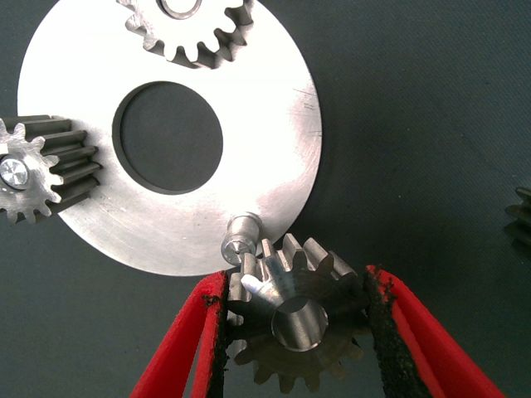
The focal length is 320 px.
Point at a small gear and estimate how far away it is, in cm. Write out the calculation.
Position in the image: (297, 300)
Edges: (298, 243), (298, 377)
Size in pixels = 377 - 243 = 134 px
Real size ~ 3.7 cm
Depth = focal length * real size / size in pixels = 320 * 3.7 / 134 = 8.8 cm
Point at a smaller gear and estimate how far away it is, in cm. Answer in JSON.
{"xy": [192, 36], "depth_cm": 10.7}
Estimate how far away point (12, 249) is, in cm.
16.8
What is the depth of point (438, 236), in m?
0.158
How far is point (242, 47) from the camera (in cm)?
13.1
